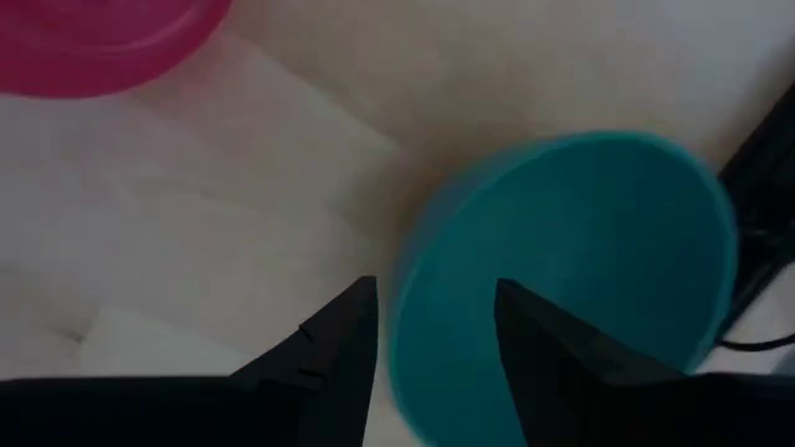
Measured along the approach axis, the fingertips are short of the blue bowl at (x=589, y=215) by 4.4 inches.
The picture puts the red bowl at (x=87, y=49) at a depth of 5.7 inches.
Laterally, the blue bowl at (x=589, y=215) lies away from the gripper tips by 3.6 inches to the right.
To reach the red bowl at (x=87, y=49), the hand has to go left.
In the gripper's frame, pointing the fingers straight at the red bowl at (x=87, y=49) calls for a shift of 4.9 inches to the left and 2.5 inches up.
